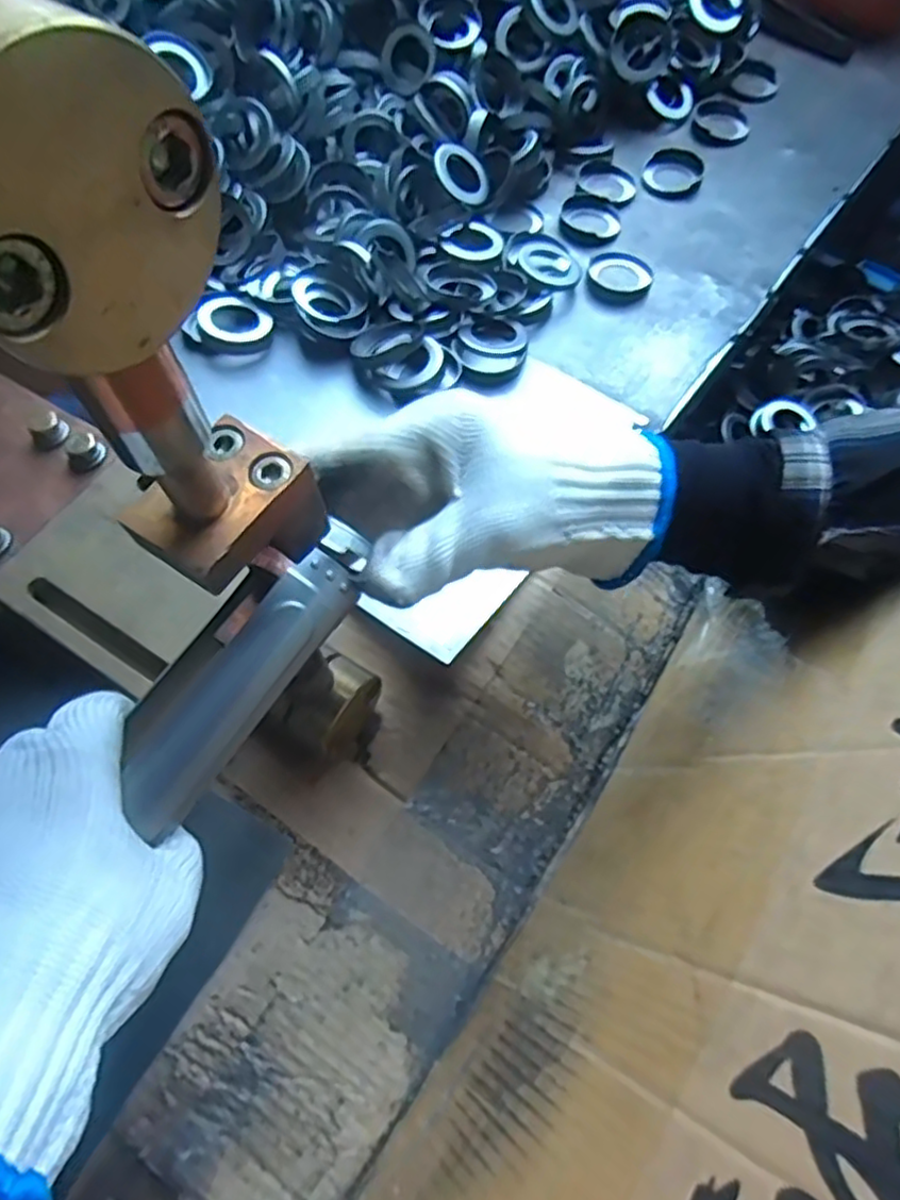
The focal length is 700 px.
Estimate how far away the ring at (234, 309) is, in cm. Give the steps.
Edge pixels: (196, 311), (272, 331)
Real span: about 5.7 cm
Apparent span = sqrt((272 - 196)^2 + (331 - 311)^2) = 79 px
Depth = focal length * real span / apparent span = 700 * 5.7 / 79 = 50.5 cm
